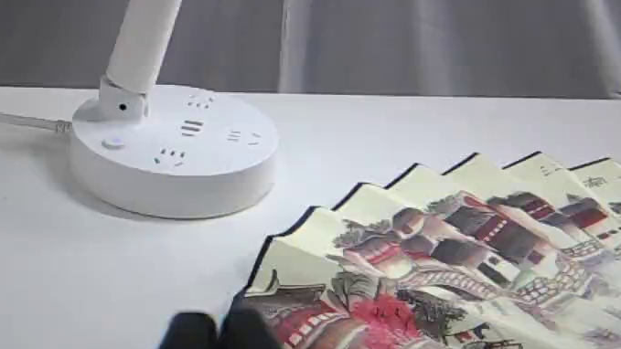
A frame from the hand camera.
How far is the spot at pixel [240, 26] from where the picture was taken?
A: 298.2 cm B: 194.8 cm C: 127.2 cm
C: 127.2 cm
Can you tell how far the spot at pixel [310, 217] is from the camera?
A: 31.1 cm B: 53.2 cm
B: 53.2 cm
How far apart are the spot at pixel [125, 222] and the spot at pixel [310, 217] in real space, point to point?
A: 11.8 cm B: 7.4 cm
A: 11.8 cm
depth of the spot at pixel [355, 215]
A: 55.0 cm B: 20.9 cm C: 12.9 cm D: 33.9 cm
A: 55.0 cm
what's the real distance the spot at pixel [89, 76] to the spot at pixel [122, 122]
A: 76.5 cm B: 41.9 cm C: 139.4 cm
A: 76.5 cm
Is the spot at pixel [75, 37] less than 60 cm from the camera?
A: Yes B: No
B: No
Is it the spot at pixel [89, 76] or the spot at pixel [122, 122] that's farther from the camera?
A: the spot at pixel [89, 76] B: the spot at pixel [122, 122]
A: the spot at pixel [89, 76]
